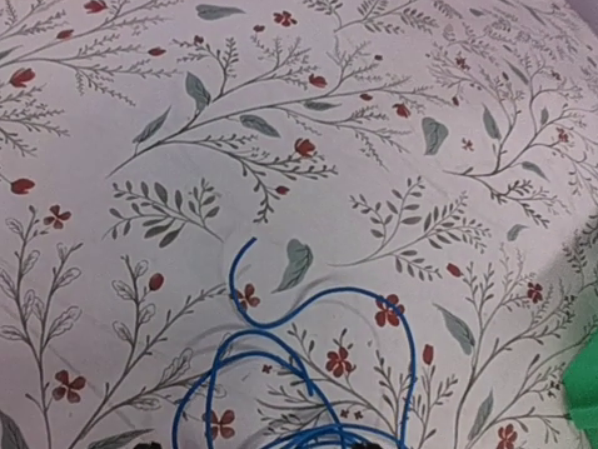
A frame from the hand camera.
The distance from the camera to pixel (553, 357) comes out to 21.4 cm.
The range from the camera to pixel (339, 45) is 27.0 cm.
Judging by eye, pixel (484, 352) is 20.2 cm from the camera.
Looking at pixel (534, 204) and pixel (538, 38), what sits nearer the lens is pixel (534, 204).
Pixel (93, 352) sits 15.1 cm from the camera.
The camera depth at pixel (217, 370) is 16.3 cm.
Pixel (538, 38) and pixel (553, 357) sit about 34.0 cm from each other.
